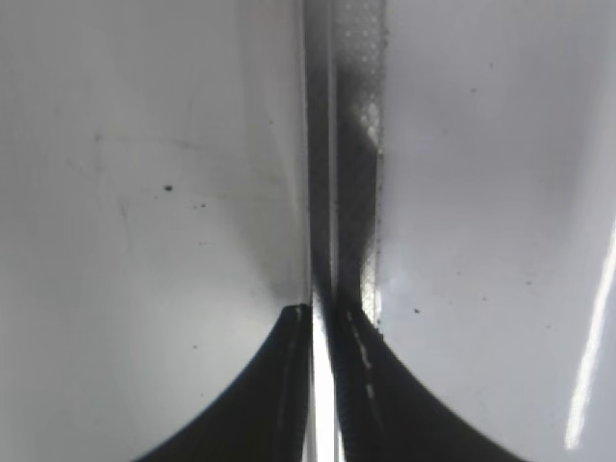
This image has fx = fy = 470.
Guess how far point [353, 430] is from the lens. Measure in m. 0.085
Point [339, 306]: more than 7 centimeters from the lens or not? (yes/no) Yes
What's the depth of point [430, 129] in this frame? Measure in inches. 3.7
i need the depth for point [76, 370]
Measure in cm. 11.9
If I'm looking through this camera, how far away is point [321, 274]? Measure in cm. 10.5
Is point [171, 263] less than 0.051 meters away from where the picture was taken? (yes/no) No
